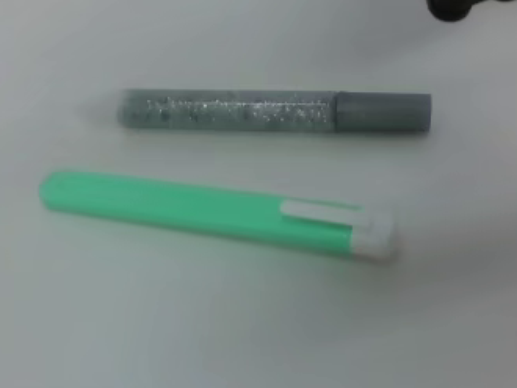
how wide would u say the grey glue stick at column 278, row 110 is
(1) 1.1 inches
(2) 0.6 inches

2

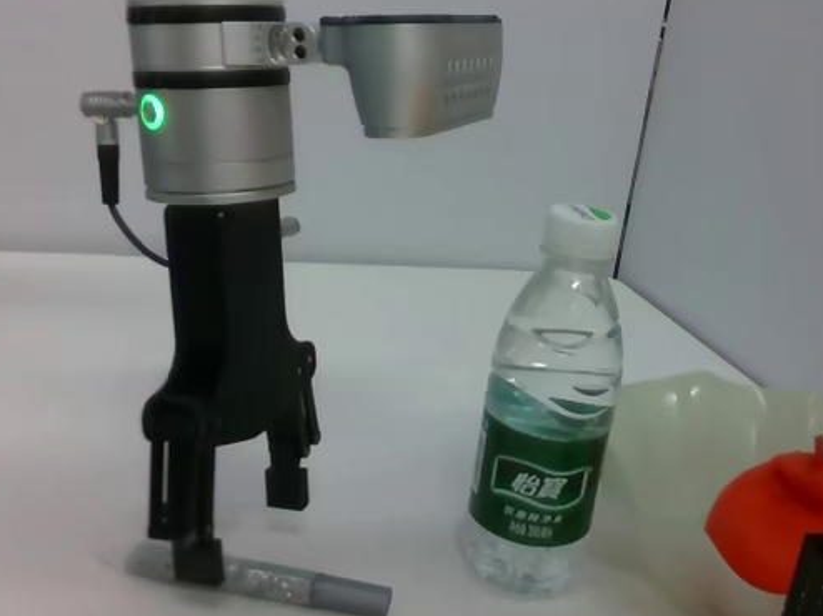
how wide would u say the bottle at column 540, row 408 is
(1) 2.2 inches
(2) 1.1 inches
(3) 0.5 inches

1

